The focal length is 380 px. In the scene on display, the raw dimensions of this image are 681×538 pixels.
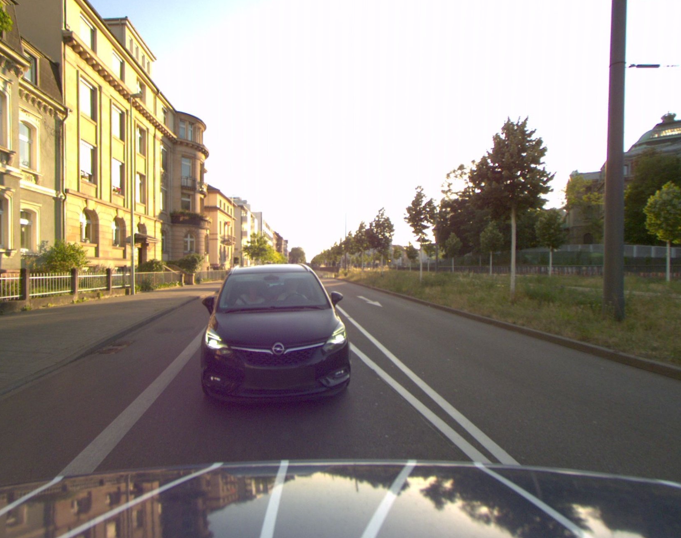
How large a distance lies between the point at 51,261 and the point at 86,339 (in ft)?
36.9

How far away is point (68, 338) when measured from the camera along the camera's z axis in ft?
25.6

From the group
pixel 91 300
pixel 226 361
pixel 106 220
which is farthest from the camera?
pixel 106 220

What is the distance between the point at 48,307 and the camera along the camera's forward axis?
11.5 meters

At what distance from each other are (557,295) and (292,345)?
11151 millimetres

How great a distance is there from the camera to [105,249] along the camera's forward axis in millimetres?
21572

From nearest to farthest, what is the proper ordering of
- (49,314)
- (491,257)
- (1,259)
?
(49,314) < (1,259) < (491,257)

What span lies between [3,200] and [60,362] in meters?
10.7

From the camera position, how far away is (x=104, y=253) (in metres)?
21.6

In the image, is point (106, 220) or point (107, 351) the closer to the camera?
point (107, 351)

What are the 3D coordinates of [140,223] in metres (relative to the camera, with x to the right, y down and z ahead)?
(-15.34, -3.48, 26.82)

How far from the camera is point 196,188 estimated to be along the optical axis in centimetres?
3549

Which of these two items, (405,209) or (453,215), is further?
(453,215)

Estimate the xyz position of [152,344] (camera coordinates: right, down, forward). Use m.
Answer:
(-4.32, 1.72, 8.04)

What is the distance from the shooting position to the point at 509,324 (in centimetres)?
963

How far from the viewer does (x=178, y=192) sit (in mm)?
34331

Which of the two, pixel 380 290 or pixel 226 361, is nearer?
pixel 226 361

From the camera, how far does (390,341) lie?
27.6 ft

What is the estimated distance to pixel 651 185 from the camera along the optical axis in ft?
181

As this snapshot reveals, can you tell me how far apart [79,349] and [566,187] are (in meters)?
72.8

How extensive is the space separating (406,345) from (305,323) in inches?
155

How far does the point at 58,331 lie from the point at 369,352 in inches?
300

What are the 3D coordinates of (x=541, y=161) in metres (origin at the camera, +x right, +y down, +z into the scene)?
(5.94, -3.25, 12.52)
